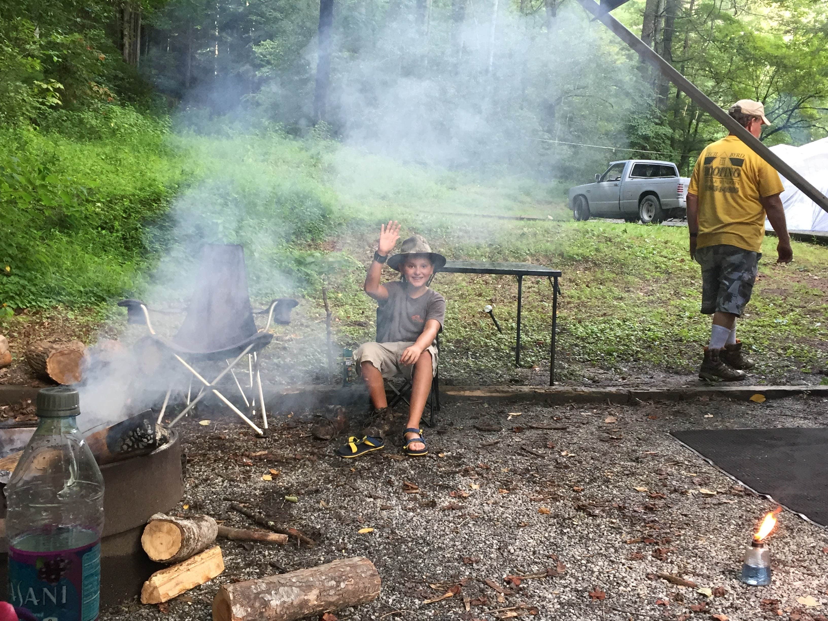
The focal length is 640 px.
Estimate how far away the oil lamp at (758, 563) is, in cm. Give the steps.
Opposite edges: (758, 541), (756, 585)
Actual size ≈ 16.7 cm
Size in pixels = √((758 − 756)² + (585 − 541)²) = 44 px
Depth = focal length × actual size ÷ size in pixels = 640 × 16.7 ÷ 44 = 242.9 cm
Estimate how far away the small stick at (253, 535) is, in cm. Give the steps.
Opposite edges: (218, 531), (288, 541)
Actual size ≈ 28.8 cm
Size in pixels = √((288 − 218)² + (541 − 531)²) = 71 px
Depth = focal length × actual size ÷ size in pixels = 640 × 28.8 ÷ 71 = 259.6 cm
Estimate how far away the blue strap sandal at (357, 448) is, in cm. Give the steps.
Opposite edges: (336, 454), (380, 439)
Actual size ≈ 25.9 cm
Size in pixels = √((380 − 336)² + (454 − 439)²) = 46 px
Depth = focal length × actual size ÷ size in pixels = 640 × 25.9 ÷ 46 = 360.3 cm
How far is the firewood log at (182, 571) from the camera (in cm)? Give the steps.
Opposite edges: (141, 596), (223, 560)
Actual size ≈ 31.5 cm
Size in pixels = √((223 − 141)² + (596 − 560)²) = 90 px
Depth = focal length × actual size ÷ size in pixels = 640 × 31.5 ÷ 90 = 224.0 cm
